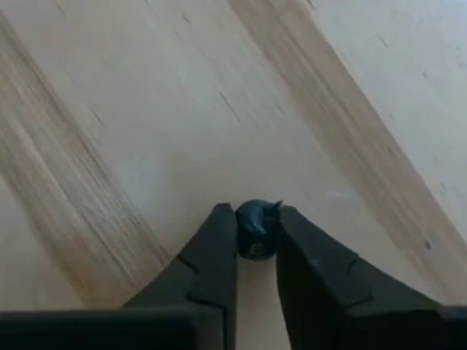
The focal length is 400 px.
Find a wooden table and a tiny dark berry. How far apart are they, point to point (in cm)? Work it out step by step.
Wooden table: at (57, 83), depth ≈ 10.8 cm
Tiny dark berry: at (255, 228), depth ≈ 10.4 cm
Gap across the image ≈ 6.5 cm
Depth gap = 10.8 − 10.4 = 0.4 cm
Straight-line distance = √(gap across the image² + depth gap²) = √(6.5² + 0.4²) = 6.5 cm
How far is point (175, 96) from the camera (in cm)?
11.1
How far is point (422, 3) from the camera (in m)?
0.121
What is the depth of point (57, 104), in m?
0.108
